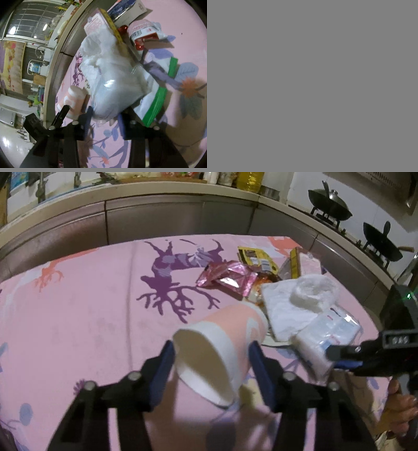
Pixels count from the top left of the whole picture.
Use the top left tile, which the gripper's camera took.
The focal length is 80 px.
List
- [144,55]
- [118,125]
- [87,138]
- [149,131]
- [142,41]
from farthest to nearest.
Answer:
[87,138]
[118,125]
[144,55]
[142,41]
[149,131]

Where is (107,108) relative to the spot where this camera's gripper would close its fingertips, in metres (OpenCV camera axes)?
(0.003, -0.011, -0.035)

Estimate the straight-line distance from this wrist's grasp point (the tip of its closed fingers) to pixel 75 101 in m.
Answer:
0.105

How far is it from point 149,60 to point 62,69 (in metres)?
0.668

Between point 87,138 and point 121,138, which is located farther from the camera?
point 87,138

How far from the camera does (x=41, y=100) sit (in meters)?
0.980

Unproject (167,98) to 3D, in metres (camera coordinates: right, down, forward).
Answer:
(0.083, 0.014, 0.078)

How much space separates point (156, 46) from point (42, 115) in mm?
1618

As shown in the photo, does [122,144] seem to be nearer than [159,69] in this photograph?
No

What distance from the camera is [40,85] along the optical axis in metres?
1.069

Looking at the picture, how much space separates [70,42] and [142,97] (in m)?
0.616

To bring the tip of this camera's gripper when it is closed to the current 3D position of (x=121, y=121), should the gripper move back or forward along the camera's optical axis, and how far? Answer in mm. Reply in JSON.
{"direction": "back", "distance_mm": 44}

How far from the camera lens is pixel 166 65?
82mm

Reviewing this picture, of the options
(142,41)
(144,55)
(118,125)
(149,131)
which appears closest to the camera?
(149,131)

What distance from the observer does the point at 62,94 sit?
1.602ft

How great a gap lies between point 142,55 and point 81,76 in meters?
0.217

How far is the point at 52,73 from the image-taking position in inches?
22.81

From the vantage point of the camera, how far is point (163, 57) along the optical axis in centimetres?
8.5

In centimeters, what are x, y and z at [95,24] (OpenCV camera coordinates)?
(-1.5, -11.3, 10.7)

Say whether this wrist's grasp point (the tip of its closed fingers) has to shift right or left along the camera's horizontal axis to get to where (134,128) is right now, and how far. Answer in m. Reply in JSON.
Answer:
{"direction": "right", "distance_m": 0.031}

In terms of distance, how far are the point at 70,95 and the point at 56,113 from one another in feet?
1.899

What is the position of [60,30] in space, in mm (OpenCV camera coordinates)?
(-472, -619, 599)

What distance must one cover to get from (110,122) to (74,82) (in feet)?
0.795

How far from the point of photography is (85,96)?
0.220 m

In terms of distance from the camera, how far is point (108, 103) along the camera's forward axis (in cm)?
8.7
